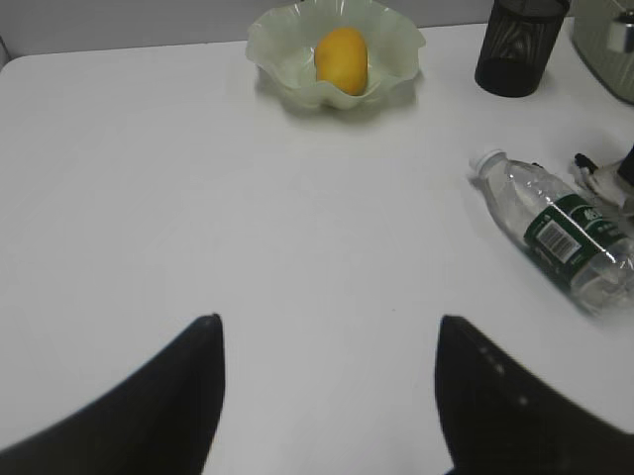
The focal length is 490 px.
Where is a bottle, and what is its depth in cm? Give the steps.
Location: (581, 247)
Opposite edges: (533, 250), (582, 199)
Size in pixels = √((582 − 533)² + (250 − 199)²) = 71 px
True size ≈ 5.7 cm
Distance = focal length × true size / size in pixels = 490 × 5.7 / 71 = 39.3 cm
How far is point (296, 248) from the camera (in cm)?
43.4
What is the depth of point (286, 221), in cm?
45.6
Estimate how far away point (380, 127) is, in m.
0.55
